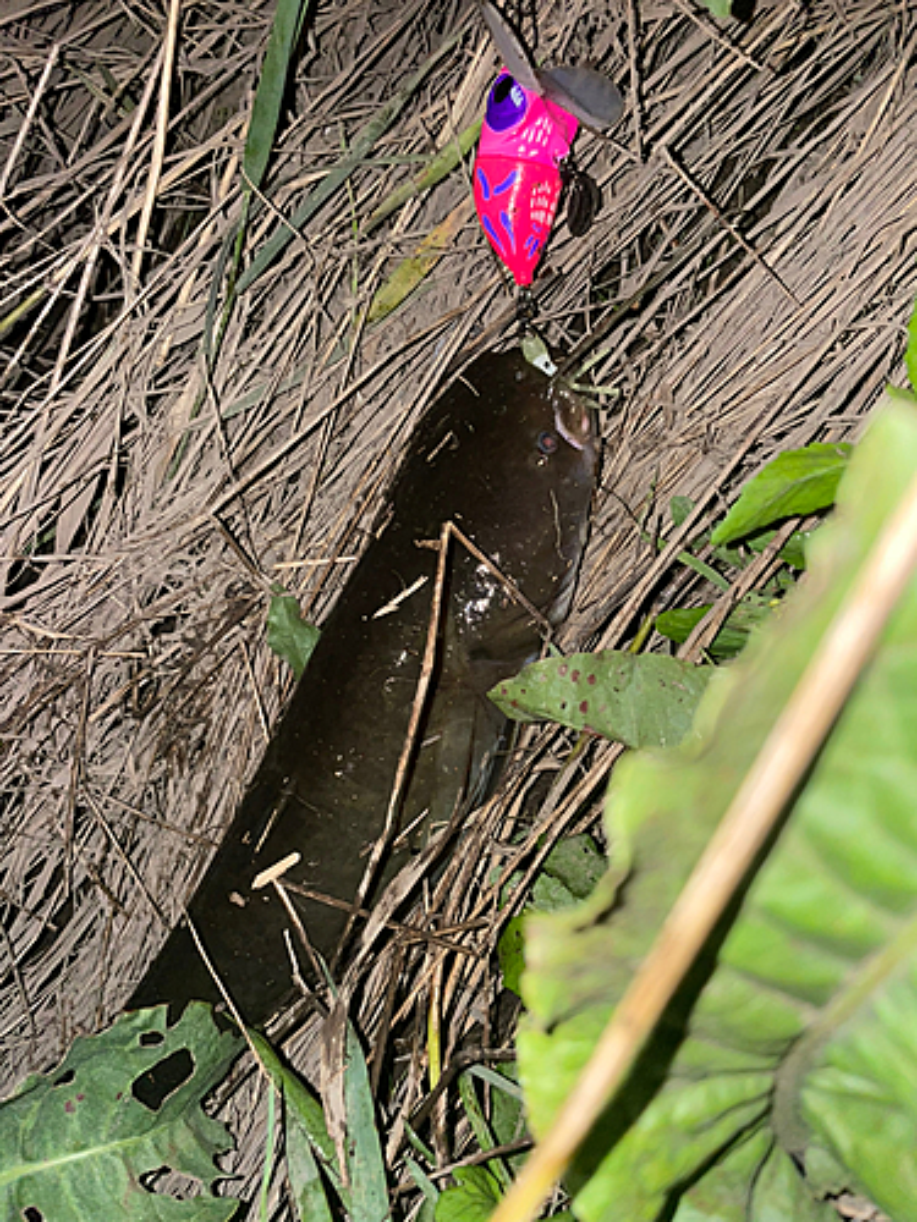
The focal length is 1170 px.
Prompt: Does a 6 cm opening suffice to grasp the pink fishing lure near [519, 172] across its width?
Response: Yes.

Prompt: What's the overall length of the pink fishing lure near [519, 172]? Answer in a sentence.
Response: Measured along its longest side, the pink fishing lure near [519, 172] is about 6.3 cm.

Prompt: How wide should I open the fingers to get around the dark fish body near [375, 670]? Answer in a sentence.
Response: The estimated width of the dark fish body near [375, 670] is 6.9 cm.

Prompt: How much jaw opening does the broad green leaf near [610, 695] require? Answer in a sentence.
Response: Side to side, the width of the broad green leaf near [610, 695] is about 2.5 cm.

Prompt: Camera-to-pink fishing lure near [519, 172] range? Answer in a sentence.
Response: The camera is separated from the pink fishing lure near [519, 172] by 37.8 cm.

